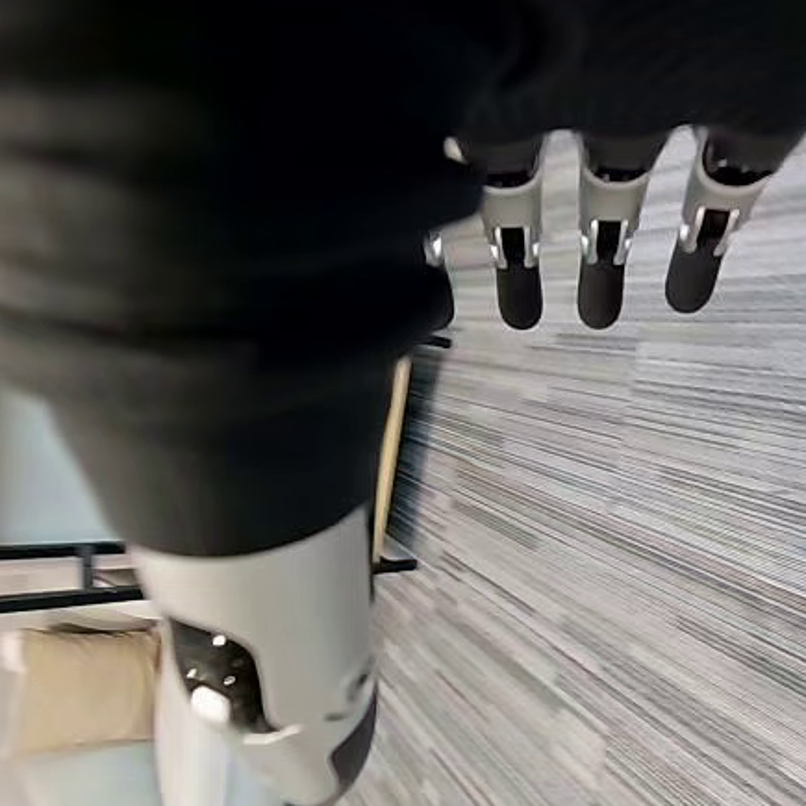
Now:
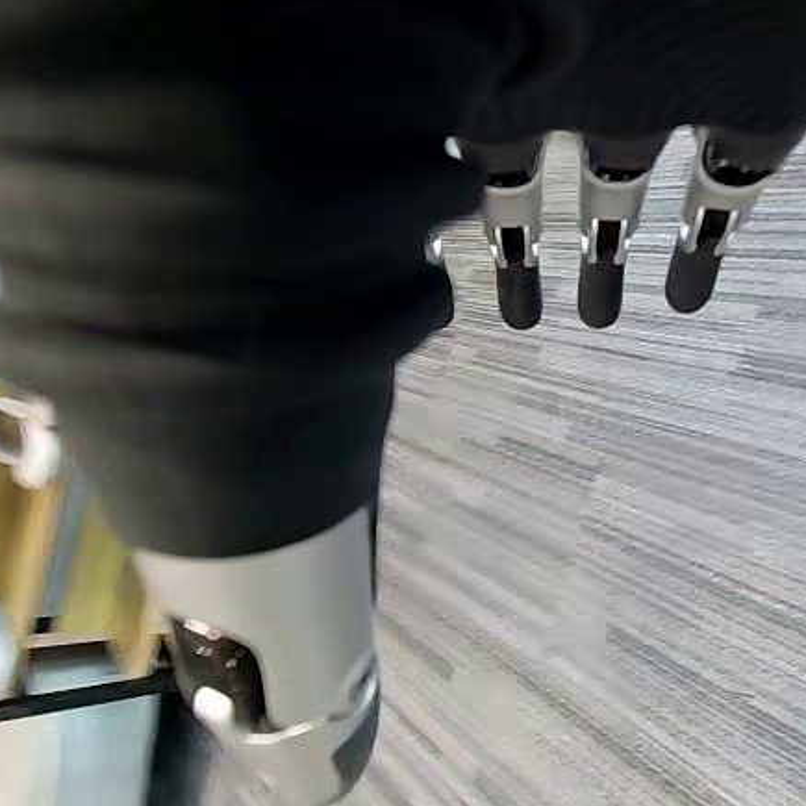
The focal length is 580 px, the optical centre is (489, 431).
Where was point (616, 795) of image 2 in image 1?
[675, 613]
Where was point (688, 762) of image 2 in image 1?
[733, 568]
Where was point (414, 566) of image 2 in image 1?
[497, 462]
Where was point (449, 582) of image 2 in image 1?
[526, 468]
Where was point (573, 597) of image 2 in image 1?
[628, 453]
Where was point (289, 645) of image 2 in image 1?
on the gripper
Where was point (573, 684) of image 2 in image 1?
[633, 527]
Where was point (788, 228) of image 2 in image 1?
hidden
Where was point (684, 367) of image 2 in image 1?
hidden
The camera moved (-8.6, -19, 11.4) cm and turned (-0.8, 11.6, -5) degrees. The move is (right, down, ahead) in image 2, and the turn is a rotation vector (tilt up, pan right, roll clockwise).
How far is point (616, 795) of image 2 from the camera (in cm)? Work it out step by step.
Same point in image 1: (675, 613)
Lens distortion: small
Without the rotation = (675, 613) rotated by (0.8, -11.6, 5) degrees = (536, 607)
Parallax in y = 607 - 795 = -188 px
Pixels from centre = 607 - 431 = 176 px
Depth = (focal length * move down - pixels from centre * move ahead) / parallax = (580 * (-19) - 176 * 11.4) / (-188) = (-11020 - 2006.4) / (-188) = -13026.4 / (-188) = 69.3 cm
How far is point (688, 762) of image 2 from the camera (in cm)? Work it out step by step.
Same point in image 1: (733, 568)
Lens distortion: small
Without the rotation = (733, 568) rotated by (0.8, -11.6, 5) degrees = (592, 566)
Parallax in y = 566 - 762 = -196 px
Pixels from centre = 566 - 431 = 135 px
Depth = (focal length * move down - pixels from centre * move ahead) / parallax = (580 * (-19) - 135 * 11.4) / (-196) = (-11020 - 1539) / (-196) = -12559 / (-196) = 64.1 cm
